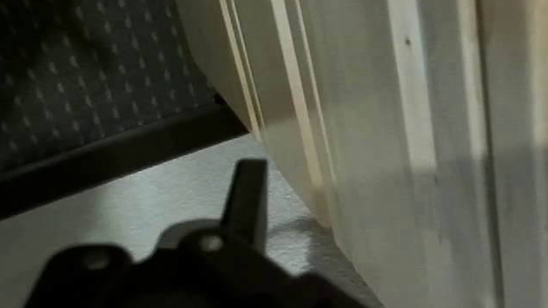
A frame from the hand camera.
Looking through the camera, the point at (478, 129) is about 17.6 centimetres away.
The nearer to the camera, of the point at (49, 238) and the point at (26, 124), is the point at (49, 238).
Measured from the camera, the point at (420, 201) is 23.7 centimetres away.
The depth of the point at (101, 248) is 11.3 centimetres.
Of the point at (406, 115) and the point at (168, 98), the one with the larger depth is the point at (168, 98).
